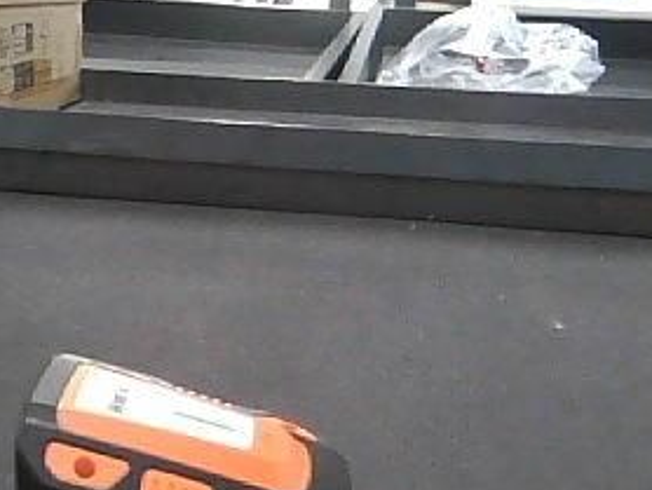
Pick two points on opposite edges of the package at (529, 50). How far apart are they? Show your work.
True size ≈ 27.4 cm
Endpoints: (408, 43), (595, 54)
Apparent size = √((595 − 408)² + (54 − 43)²) = 187 px
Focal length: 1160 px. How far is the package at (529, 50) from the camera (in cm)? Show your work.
Distance = focal length × true size / apparent size = 1160 × 27.4 / 187 = 170.0 cm
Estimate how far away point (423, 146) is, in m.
0.964
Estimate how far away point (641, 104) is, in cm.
116.6
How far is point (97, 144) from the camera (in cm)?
101.5
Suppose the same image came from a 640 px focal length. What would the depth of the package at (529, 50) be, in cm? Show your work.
Distance = focal length × true size / apparent size = 640 × 27.4 / 187 = 93.8 cm
